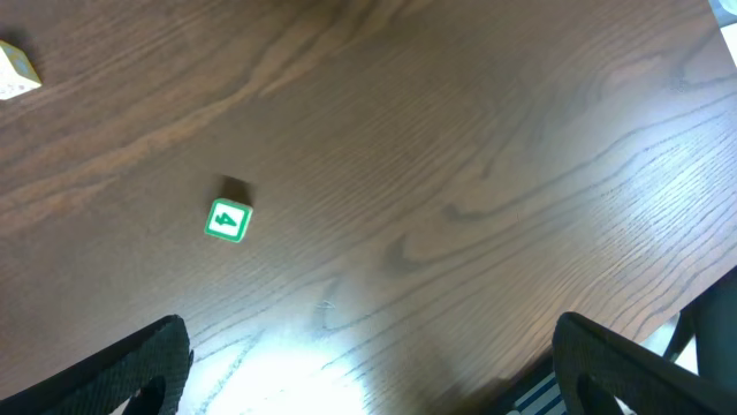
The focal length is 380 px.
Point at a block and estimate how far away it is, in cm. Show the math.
Position in the image: (228, 219)
Opposite edges: (223, 238), (234, 201)
Size in pixels = √((234 − 223)² + (238 − 201)²) = 39 px
Real size ≈ 3.1 cm
Distance = focal length × real size ÷ size in pixels = 380 × 3.1 ÷ 39 = 30.2 cm
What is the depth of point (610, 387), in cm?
7.1
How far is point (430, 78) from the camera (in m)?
0.37
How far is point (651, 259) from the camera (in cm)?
43.1
